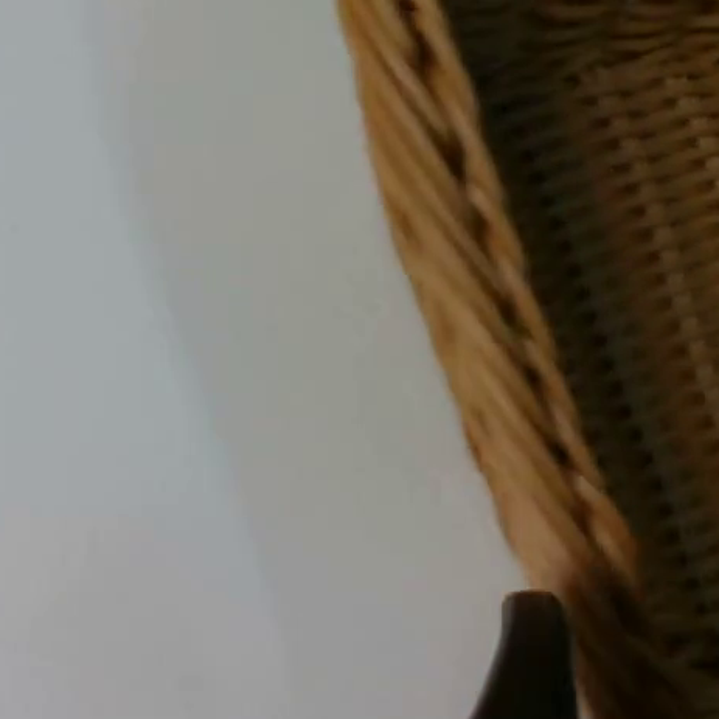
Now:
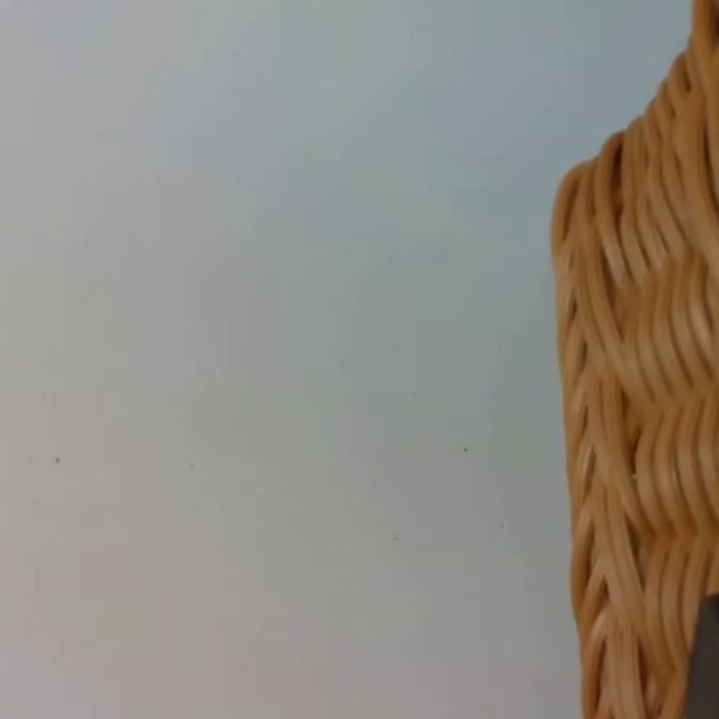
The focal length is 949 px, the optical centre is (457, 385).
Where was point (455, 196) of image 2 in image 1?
out of view
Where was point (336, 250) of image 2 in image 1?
out of view
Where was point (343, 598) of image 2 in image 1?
[297, 404]
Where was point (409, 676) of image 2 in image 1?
[413, 502]
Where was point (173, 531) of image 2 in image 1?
[7, 334]
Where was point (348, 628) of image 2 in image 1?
[310, 445]
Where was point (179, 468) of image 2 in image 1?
[3, 238]
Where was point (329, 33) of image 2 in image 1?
out of view
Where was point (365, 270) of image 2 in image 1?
out of view
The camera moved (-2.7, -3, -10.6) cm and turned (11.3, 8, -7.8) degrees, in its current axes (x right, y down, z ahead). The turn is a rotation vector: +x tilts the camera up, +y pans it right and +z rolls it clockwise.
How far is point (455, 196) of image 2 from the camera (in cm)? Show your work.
Same point in image 1: out of view, so can't triangulate
Depth: about 35.9 cm
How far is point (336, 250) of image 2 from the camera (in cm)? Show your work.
Same point in image 1: out of view, so can't triangulate
Depth: about 32.5 cm
